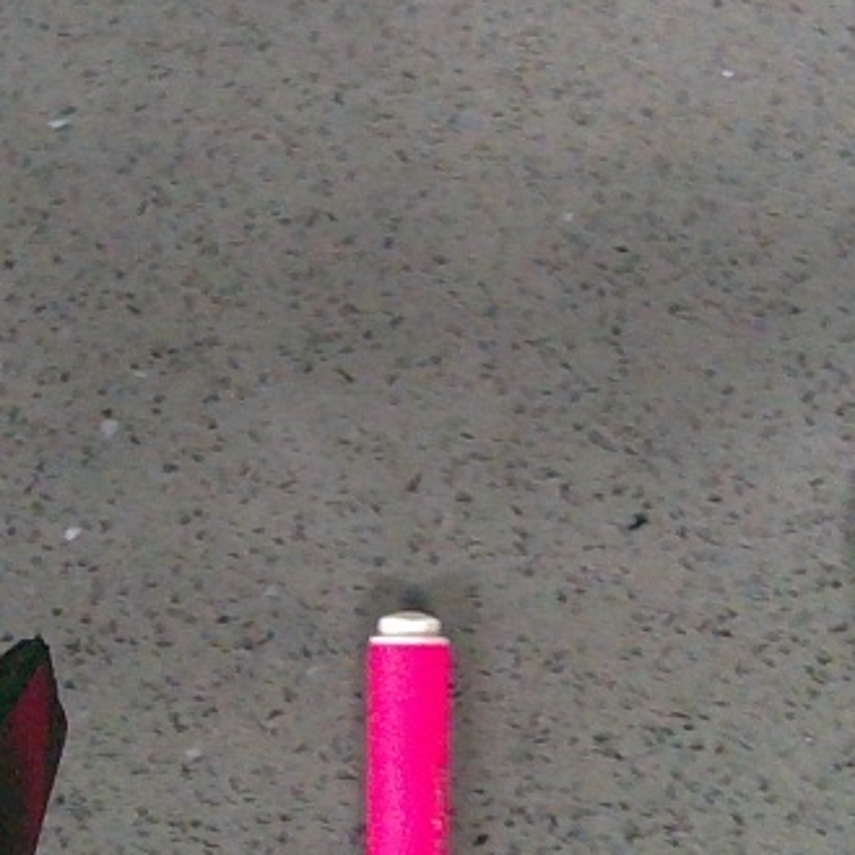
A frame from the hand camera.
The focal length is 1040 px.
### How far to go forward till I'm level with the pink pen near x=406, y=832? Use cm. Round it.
Still 5 centimeters.

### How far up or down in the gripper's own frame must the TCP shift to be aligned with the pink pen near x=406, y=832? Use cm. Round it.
It's 9 centimeters down.

